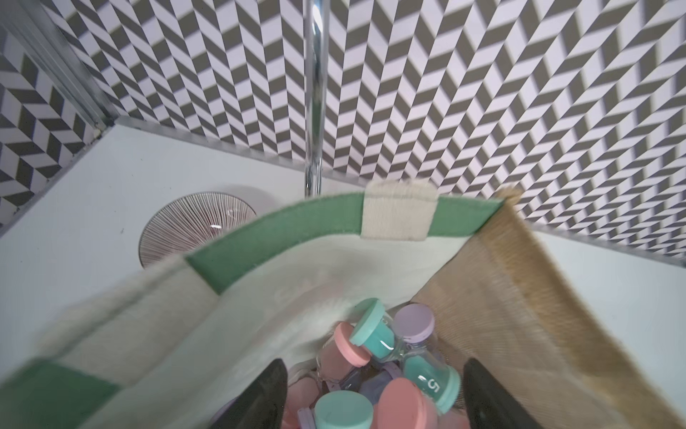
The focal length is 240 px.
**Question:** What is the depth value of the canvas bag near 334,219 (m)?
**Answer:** 0.131 meters

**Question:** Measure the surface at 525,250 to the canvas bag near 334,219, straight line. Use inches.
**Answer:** 4.1 inches

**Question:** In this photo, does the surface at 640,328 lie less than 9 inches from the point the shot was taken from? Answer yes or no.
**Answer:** no

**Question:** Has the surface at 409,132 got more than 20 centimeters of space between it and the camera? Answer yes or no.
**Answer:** yes

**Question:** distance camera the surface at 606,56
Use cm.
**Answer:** 26.5 centimeters

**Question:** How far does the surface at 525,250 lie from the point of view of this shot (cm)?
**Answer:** 13.1 centimeters

